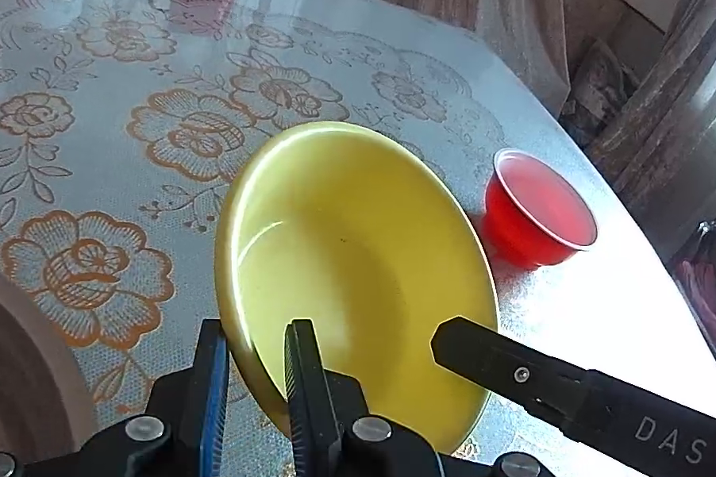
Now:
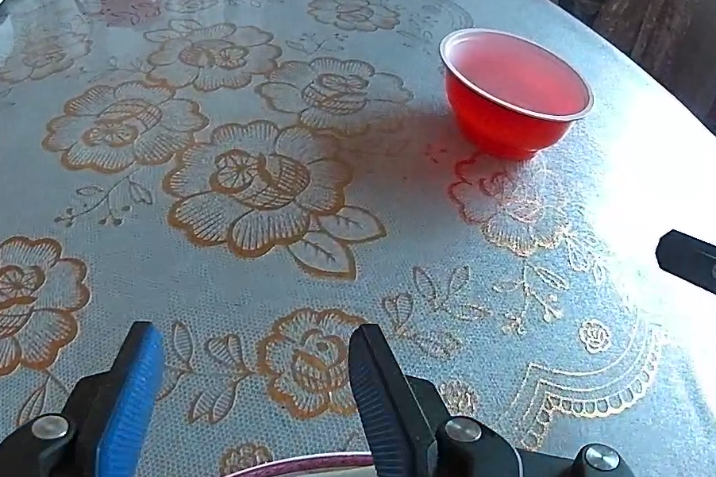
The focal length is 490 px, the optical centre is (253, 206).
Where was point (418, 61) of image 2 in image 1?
[459, 160]
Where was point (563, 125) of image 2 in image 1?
[571, 251]
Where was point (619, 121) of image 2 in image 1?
[605, 257]
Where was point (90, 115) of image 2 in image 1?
[175, 116]
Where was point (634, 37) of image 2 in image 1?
[616, 176]
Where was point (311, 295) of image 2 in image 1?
hidden
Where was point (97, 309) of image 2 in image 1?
[180, 305]
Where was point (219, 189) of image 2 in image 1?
hidden
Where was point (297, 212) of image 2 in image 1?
hidden
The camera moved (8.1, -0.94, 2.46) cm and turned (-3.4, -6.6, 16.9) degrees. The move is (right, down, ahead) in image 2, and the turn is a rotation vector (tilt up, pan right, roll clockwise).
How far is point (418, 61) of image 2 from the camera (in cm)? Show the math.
Same point in image 1: (459, 160)
Lens distortion: too large to triangulate
Estimated depth ≈ 38.7 cm
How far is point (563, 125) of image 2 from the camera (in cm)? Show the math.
Same point in image 1: (571, 251)
Lens distortion: too large to triangulate
Estimated depth ≈ 25.4 cm
